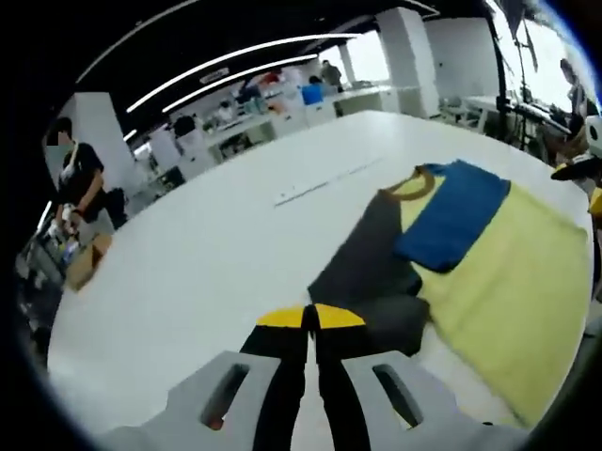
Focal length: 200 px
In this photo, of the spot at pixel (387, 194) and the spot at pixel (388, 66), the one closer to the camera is the spot at pixel (387, 194).
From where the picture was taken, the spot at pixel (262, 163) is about 25.7 in away.
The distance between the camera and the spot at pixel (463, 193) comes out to 10.6 in.
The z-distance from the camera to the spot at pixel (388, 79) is 137.4 in.
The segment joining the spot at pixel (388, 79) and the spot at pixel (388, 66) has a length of 16.8 in.
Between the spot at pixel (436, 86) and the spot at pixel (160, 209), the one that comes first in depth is the spot at pixel (160, 209).
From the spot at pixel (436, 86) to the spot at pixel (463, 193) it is 170.0 in.
